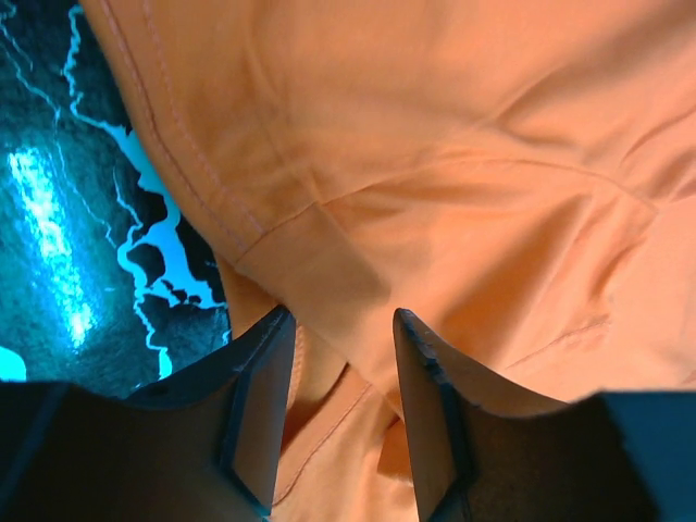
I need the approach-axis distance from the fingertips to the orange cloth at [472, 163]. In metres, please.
around 0.051 m
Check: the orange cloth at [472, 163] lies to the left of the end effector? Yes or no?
no
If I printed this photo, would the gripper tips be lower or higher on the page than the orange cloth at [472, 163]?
lower
